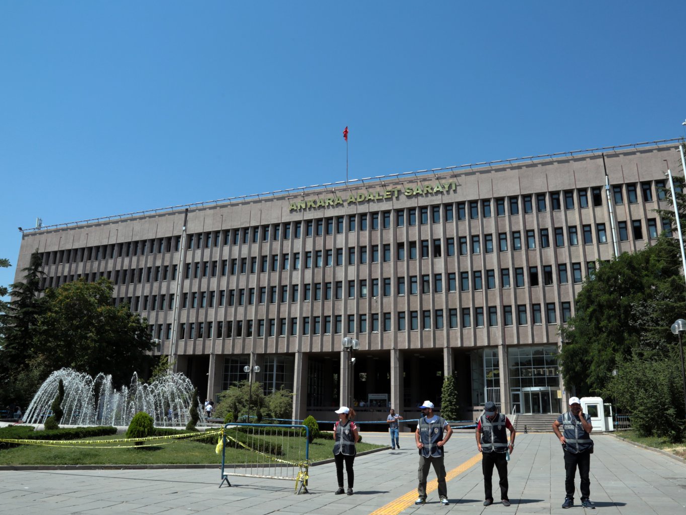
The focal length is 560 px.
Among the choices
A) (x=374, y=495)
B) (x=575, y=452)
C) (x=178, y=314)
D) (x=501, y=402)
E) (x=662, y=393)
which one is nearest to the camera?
(x=575, y=452)

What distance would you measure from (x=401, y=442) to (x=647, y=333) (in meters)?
15.2

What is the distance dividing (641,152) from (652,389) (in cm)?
2960

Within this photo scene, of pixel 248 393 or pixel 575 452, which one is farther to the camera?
pixel 248 393

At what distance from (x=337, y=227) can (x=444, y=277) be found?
37.8ft

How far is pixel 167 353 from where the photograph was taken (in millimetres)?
56221

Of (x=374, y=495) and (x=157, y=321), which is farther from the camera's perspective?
(x=157, y=321)

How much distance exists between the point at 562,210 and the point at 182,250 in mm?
37239

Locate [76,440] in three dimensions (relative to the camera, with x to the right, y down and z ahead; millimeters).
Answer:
(-8395, 5771, 17883)

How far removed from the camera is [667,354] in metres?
28.7

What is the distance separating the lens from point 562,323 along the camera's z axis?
43.4m

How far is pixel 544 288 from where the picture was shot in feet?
147

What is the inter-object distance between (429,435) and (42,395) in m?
35.4

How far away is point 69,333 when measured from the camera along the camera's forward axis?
1770 inches

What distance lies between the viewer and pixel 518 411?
44.9 m

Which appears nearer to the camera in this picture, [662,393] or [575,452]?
[575,452]

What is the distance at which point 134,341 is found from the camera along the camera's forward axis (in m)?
50.1

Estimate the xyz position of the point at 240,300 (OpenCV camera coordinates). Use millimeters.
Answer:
(-10084, 4238, 55379)

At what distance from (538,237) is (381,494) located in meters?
38.7

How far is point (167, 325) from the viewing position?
57384 millimetres

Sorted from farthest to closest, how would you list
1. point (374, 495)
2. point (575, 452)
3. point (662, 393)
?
point (662, 393) → point (374, 495) → point (575, 452)

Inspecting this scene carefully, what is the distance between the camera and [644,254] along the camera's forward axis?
3502 centimetres

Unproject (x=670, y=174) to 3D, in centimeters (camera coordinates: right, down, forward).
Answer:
(1257, -317, 2129)
